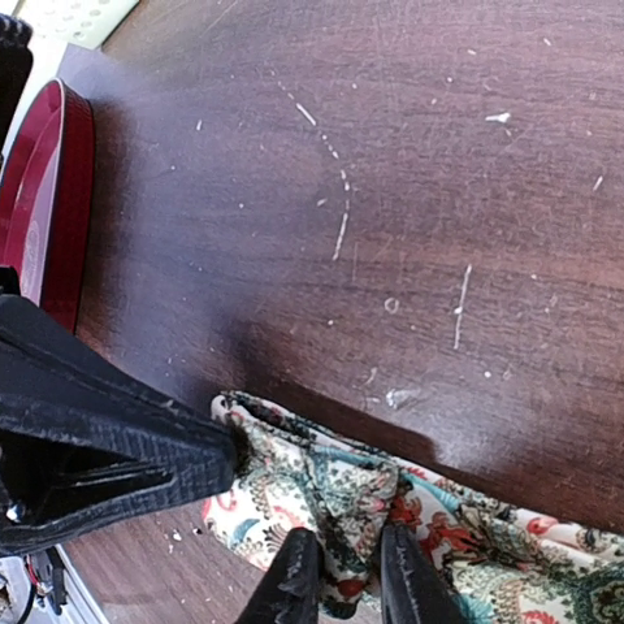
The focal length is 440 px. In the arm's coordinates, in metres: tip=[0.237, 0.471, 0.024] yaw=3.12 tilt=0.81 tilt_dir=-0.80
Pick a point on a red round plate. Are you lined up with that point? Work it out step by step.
Red round plate: at (43, 198)
Going straight down, the gripper lands at: (349, 546)
Offset right in the picture ≈ -0.328 m
Offset up in the picture ≈ 0.184 m
Picture right, in the arm's axes = (cos(yaw), sin(yaw)) = (cos(3.12), sin(3.12)) = (-1.000, 0.022)
Picture up, in the arm's axes = (-sin(yaw), cos(yaw)) = (-0.022, -1.000)
Move = offset right × picture right + offset up × picture up = -0.328 × (-1.000, 0.022) + 0.184 × (-0.022, -1.000) = (0.324, -0.191) m
Goal = tip + move = (0.237, 0.471) + (0.324, -0.191) = (0.561, 0.280) m
Distance to move = √(0.324² + (-0.191)²) = 0.376 m
Lined up (within 0.02 m)? 0.376 ≥ 0.02, so no
